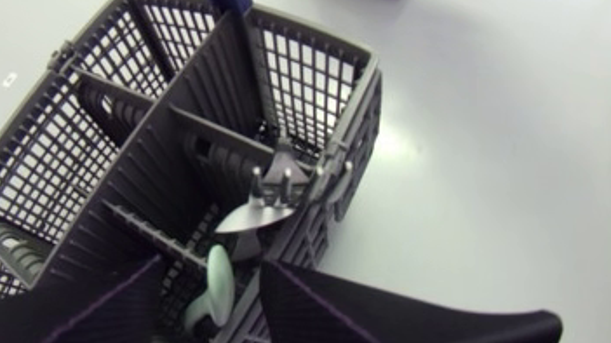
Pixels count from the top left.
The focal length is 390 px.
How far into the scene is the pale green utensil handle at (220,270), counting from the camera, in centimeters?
10.8
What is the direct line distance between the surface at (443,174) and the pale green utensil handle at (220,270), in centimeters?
20.0
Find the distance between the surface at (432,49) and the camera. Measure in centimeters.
31.1
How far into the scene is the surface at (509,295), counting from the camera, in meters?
0.230
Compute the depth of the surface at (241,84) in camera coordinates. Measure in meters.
0.208
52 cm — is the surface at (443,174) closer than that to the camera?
Yes.
